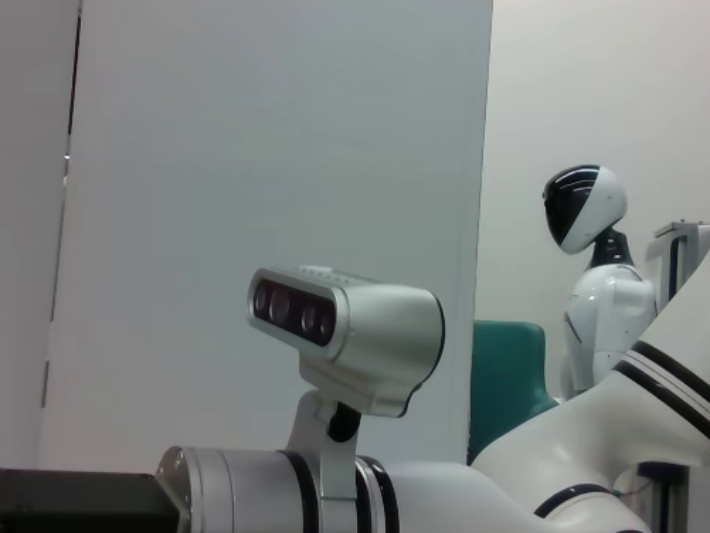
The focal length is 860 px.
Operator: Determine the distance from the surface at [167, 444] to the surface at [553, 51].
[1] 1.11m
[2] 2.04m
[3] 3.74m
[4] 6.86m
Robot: [2] 2.04m
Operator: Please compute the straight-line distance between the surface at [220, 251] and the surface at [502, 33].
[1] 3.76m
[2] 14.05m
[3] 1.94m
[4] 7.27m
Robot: [3] 1.94m
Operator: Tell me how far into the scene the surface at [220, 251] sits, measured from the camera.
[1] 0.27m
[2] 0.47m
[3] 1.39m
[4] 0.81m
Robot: [4] 0.81m
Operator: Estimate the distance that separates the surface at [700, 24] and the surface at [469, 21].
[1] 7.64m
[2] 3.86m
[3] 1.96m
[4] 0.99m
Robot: [3] 1.96m
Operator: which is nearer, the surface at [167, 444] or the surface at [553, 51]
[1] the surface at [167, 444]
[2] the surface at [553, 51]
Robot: [1] the surface at [167, 444]
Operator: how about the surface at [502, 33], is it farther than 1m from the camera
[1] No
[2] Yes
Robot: [2] Yes
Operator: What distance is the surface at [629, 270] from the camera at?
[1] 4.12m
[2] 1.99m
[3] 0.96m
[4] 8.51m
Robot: [2] 1.99m
